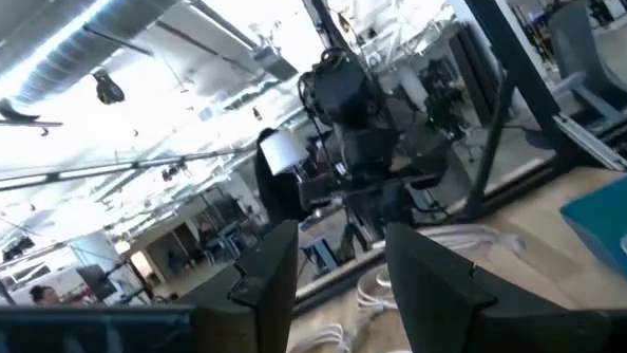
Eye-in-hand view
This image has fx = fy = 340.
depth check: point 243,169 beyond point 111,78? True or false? True.
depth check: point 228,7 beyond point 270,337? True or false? True.
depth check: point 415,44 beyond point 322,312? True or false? True.
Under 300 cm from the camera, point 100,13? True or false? True.
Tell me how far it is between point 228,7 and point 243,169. 248 cm.
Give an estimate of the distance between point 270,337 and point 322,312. 75 cm.
